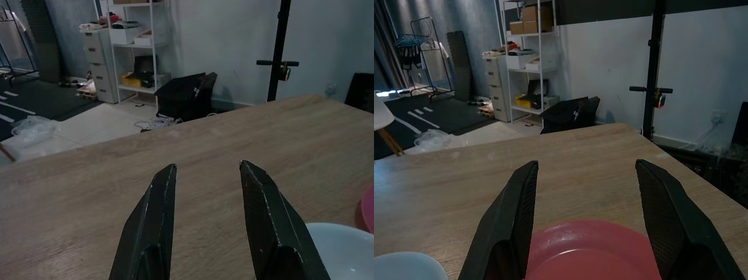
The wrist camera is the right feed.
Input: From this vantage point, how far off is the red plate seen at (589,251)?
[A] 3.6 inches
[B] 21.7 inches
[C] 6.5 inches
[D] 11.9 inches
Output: [D] 11.9 inches
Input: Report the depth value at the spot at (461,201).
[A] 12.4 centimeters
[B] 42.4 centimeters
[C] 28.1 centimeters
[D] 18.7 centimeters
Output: [B] 42.4 centimeters
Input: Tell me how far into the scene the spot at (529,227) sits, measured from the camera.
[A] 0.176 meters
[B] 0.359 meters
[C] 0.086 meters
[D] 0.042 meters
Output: [C] 0.086 meters
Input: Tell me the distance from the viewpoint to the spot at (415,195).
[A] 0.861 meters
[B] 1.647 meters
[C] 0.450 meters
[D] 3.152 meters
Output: [C] 0.450 meters
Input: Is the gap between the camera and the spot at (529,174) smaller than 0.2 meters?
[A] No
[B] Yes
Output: [B] Yes
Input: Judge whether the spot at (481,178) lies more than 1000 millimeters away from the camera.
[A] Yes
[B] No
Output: [B] No
